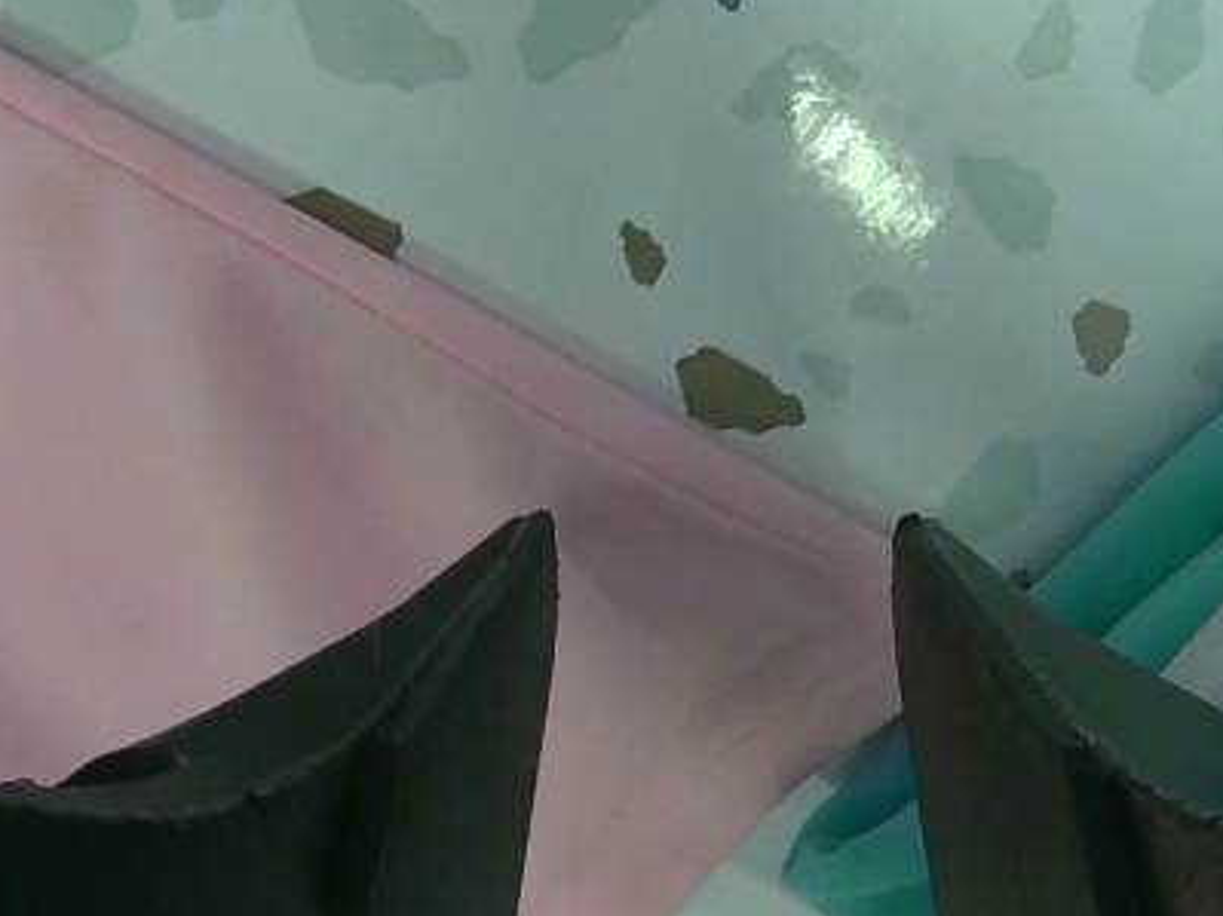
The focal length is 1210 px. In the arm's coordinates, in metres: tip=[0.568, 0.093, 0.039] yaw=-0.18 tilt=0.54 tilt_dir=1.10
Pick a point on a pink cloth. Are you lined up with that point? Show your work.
Pink cloth: pixel (99, 436)
Going straight down, the gripper lands at: (696, 474)
Gap right in the picture ≈ -0.078 m
Gap up in the picture ≈ 0.010 m
Picture right, in the arm's axes = (cos(yaw), sin(yaw)) = (cos(-0.18), sin(-0.18)) = (0.984, -0.179)
Picture up, in the arm's axes = (-sin(yaw), cos(yaw)) = (0.179, 0.984)
Move = gap right · picture right + gap up · picture up = -0.078 · (0.984, -0.179) + 0.010 · (0.179, 0.984) = (-0.075, 0.024) m
New position = tip + move = (0.568, 0.093) + (-0.075, 0.024) = (0.493, 0.117) m
Length of the move = √((-0.075)² + 0.024²) = 0.079 m
Lined up (within 0.02 m)? 0.079 ≥ 0.02, so no
